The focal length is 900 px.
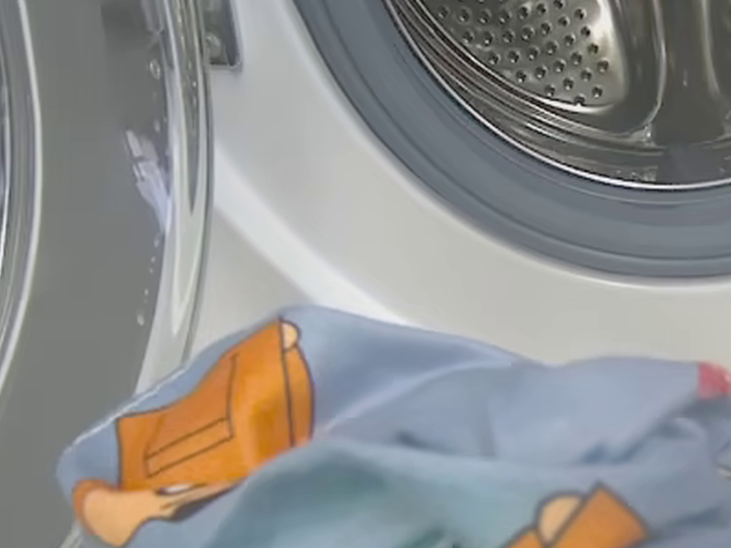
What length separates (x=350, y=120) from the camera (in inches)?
16.01

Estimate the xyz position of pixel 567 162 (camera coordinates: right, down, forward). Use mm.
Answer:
(95, -54, 436)

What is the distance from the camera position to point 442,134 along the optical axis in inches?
16.45

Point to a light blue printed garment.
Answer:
(499, 446)

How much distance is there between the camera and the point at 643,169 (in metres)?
0.432

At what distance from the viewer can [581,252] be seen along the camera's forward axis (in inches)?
16.42

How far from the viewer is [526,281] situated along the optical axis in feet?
1.412

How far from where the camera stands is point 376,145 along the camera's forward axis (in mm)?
412

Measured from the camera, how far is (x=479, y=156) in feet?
1.393

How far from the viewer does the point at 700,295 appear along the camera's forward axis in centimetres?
41.4
